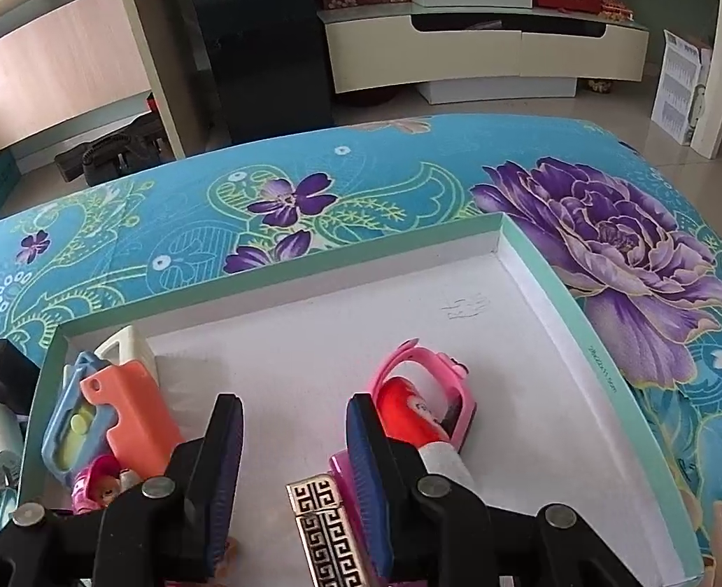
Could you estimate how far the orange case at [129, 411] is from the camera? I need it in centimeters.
16.0

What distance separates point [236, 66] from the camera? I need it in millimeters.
1051

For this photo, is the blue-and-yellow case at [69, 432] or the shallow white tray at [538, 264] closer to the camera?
blue-and-yellow case

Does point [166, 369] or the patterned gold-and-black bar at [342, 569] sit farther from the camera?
point [166, 369]

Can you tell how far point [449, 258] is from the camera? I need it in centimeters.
26.3

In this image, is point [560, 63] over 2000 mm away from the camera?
no

